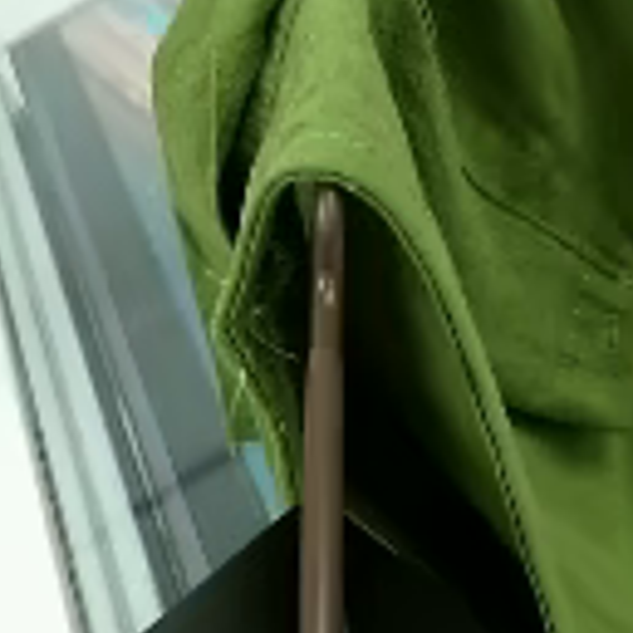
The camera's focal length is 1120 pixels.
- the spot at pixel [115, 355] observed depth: 671 millimetres
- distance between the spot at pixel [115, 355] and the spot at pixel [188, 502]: 143 millimetres
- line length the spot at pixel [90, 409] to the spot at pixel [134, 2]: 512 millimetres
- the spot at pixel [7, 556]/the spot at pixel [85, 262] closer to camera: the spot at pixel [7, 556]
